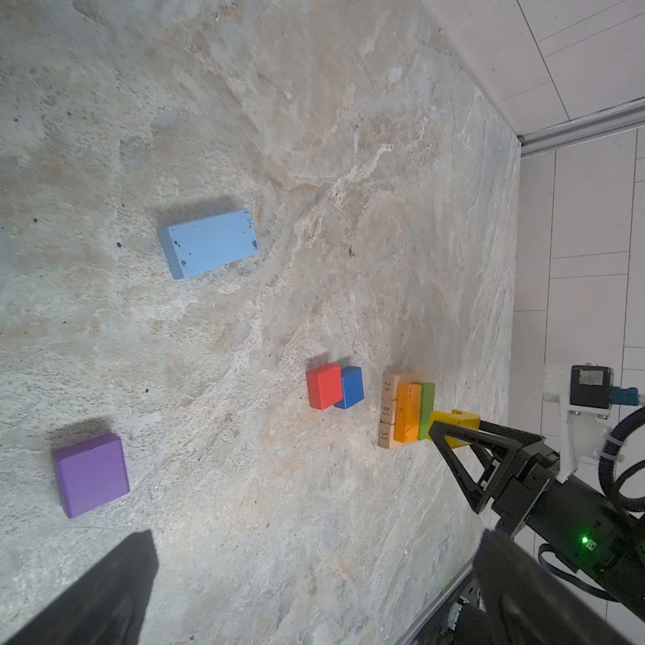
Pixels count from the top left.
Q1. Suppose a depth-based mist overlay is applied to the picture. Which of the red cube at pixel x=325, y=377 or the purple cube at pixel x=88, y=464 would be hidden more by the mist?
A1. the red cube

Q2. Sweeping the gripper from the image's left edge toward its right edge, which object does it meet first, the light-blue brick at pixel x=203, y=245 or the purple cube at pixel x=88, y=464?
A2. the purple cube

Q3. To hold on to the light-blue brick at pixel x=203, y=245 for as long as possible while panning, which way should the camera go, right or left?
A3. left

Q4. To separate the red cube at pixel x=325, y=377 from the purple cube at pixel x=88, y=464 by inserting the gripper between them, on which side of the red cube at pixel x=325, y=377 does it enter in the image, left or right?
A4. left

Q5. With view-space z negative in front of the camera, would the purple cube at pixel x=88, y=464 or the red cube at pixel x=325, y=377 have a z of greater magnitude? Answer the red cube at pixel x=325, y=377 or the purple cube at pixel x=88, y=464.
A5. the red cube

